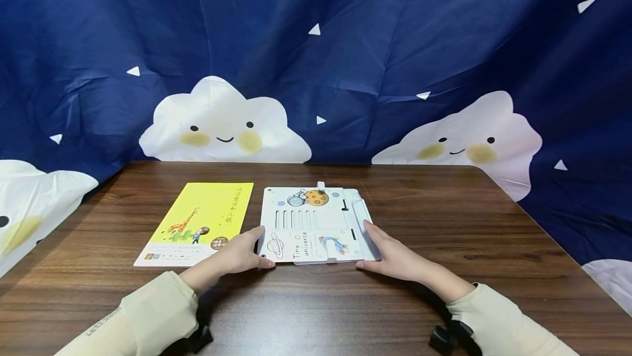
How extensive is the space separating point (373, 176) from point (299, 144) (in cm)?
22.4

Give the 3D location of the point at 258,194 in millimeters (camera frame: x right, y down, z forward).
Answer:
(-126, 46, 572)

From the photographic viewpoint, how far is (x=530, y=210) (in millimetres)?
526

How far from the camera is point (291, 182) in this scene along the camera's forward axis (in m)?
0.608

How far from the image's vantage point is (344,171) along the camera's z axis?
0.664m

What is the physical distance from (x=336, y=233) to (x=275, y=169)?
281mm

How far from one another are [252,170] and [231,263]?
0.364m

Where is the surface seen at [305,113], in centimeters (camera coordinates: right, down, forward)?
(-1.1, -17.4, 57.2)

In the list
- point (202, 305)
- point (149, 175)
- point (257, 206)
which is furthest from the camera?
point (149, 175)

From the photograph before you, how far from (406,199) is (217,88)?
1.720 ft

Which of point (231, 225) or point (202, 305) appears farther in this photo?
point (231, 225)

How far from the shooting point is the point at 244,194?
0.570m

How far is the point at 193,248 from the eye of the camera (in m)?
0.448

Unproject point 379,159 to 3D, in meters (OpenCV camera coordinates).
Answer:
(0.200, -0.058, 0.683)

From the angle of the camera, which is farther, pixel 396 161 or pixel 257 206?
pixel 396 161

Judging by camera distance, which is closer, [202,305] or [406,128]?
[202,305]

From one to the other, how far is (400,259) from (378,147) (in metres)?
0.333

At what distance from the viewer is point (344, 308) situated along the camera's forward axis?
36.6cm

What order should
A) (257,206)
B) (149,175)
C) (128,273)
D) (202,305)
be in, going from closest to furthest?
(202,305)
(128,273)
(257,206)
(149,175)

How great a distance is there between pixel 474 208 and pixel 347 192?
294mm

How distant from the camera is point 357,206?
540 mm

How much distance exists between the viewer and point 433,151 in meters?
0.651

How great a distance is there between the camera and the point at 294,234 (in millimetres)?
465
